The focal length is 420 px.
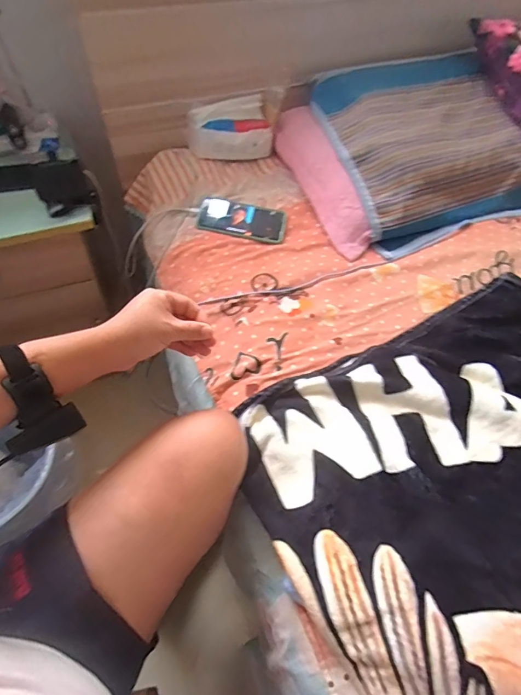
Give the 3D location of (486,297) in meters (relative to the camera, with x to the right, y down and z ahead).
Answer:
(0.369, -0.082, 0.682)

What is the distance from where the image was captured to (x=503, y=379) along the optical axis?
589 mm

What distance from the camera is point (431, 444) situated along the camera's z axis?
0.517 m

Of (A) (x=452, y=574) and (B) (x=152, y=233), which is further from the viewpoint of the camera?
(B) (x=152, y=233)

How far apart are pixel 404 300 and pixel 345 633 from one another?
49.1 cm

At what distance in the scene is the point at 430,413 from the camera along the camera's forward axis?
53.7cm

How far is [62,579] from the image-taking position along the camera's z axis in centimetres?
39.6

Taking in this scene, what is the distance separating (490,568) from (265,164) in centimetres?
79.5

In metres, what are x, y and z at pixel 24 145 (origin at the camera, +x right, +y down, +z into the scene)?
(-0.456, -0.390, 0.806)

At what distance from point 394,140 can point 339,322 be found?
388 millimetres

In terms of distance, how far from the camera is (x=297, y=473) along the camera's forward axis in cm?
51.2

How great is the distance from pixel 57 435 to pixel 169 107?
0.712 metres

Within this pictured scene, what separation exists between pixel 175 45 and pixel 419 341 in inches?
29.63

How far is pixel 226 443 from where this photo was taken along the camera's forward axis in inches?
18.07

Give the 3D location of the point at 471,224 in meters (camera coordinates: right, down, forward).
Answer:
(0.411, -0.240, 0.813)

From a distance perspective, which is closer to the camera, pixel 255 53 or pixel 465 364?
pixel 465 364

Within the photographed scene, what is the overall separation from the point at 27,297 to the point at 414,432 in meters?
0.734

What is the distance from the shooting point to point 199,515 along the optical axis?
0.451 metres

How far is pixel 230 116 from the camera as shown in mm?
856

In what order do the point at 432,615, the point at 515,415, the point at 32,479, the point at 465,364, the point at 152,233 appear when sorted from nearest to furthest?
the point at 432,615 → the point at 515,415 → the point at 465,364 → the point at 32,479 → the point at 152,233

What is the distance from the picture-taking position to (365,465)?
1.631 feet

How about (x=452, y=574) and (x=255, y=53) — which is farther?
(x=255, y=53)

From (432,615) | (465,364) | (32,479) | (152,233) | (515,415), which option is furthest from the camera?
(152,233)
